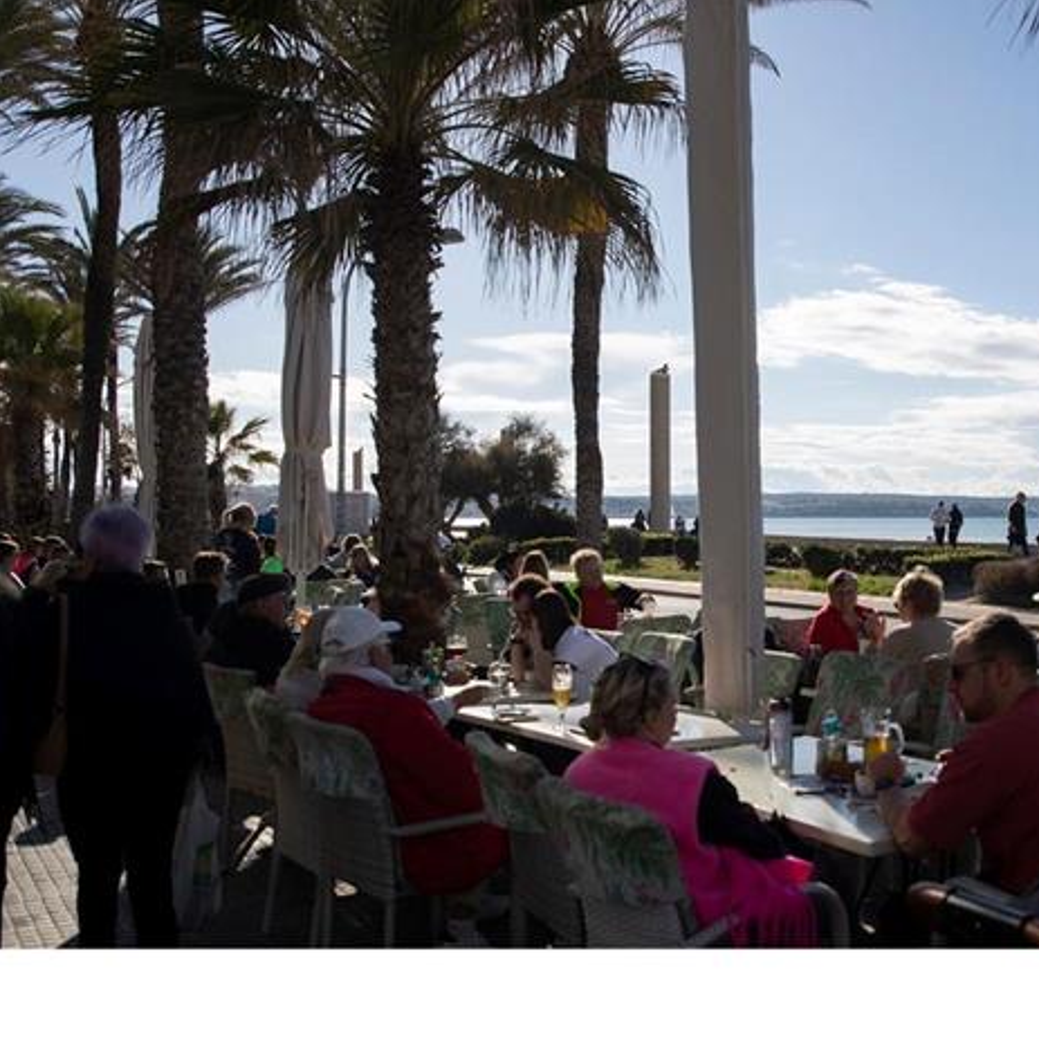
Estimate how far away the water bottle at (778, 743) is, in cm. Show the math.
Opposite edges: (779, 699), (779, 776)
Physical span ≈ 28.6 cm
Span in pixels = 776 - 699 = 77 px
Focal length ≈ 1250 px
Distance from the camera = focal length · physical span / span in pixels = 1250 · 28.6 / 77 = 464.3 cm
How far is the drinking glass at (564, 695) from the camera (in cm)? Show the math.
Opposite edges: (563, 662), (563, 729)
Physical span ≈ 33.0 cm
Span in pixels = 729 - 662 = 67 px
Distance from the camera = focal length · physical span / span in pixels = 1250 · 33.0 / 67 = 615.7 cm
